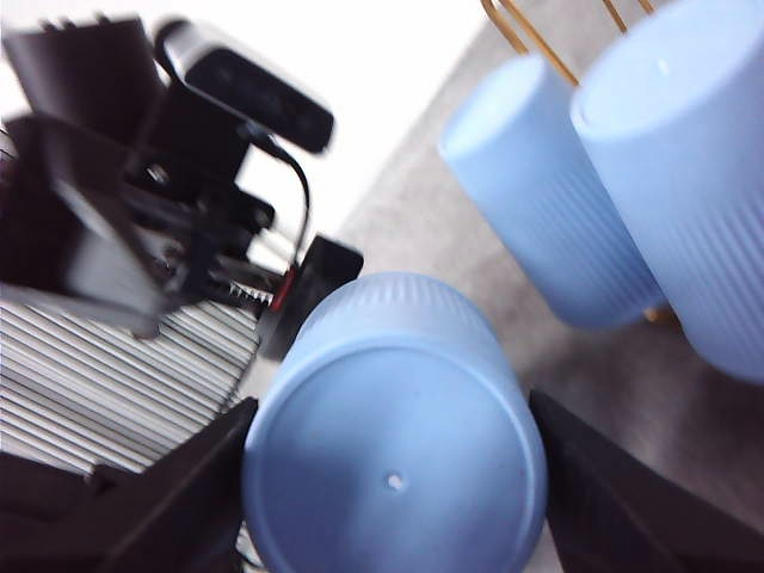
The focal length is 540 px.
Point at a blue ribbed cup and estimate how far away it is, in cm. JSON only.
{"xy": [510, 146], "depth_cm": 21.4}
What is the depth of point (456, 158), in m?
0.23
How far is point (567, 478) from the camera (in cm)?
9.7
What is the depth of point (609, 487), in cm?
8.2
